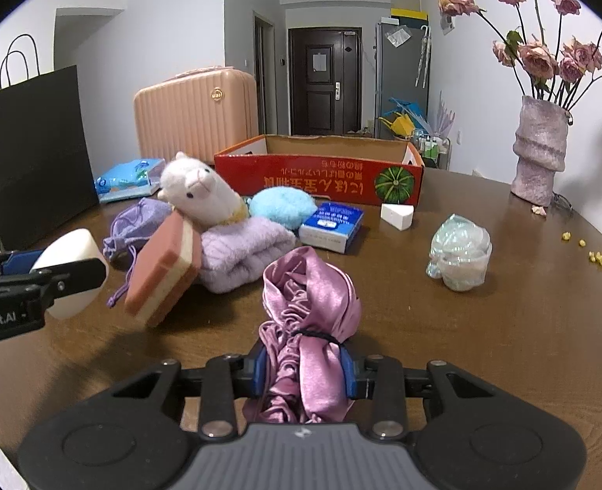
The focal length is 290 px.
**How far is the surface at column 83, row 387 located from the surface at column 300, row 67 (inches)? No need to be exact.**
About 197 in.

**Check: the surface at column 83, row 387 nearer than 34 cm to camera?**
Yes.

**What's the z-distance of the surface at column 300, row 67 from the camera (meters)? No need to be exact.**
Its depth is about 4.14 m.

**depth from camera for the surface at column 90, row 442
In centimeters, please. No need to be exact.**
About 4 cm from the camera.

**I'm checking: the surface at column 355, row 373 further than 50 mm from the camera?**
Yes.

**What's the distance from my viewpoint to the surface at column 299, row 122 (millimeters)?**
Depth: 4610 mm.

